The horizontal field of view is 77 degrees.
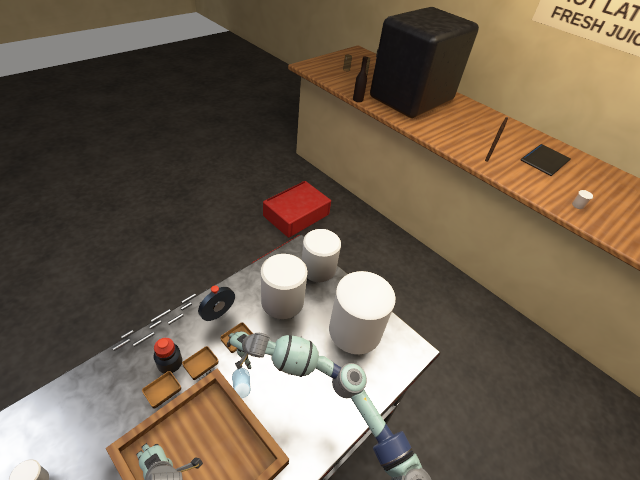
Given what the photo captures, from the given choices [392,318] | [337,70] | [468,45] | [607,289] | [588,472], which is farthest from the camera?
[337,70]

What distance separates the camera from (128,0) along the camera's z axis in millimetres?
6217

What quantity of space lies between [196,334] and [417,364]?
96.8 cm

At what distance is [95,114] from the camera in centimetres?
447.5

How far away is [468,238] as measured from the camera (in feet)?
10.357

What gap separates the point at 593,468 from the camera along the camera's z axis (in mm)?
2363

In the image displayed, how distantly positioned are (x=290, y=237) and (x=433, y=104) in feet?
5.197

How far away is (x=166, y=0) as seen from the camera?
659.8 cm

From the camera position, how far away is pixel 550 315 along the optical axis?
2.929m

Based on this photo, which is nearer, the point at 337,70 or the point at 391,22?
the point at 391,22

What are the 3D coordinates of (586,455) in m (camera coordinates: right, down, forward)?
(1.604, 1.297, 2.411)

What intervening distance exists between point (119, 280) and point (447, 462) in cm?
251.3

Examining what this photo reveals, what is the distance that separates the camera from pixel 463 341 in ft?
9.460

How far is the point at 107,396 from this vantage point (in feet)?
4.996

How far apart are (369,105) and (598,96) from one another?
1.906m

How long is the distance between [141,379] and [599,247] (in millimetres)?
2527

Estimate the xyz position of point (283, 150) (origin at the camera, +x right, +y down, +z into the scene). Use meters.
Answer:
(-0.395, -0.970, 4.340)

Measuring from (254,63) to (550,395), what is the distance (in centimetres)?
537.8

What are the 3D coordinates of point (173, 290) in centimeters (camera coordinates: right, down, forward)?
(-107.8, 37.2, 294.8)

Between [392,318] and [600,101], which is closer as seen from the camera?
[392,318]

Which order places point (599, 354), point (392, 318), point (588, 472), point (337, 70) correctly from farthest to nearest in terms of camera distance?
1. point (337, 70)
2. point (599, 354)
3. point (588, 472)
4. point (392, 318)

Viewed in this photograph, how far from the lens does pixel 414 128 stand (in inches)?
119.70
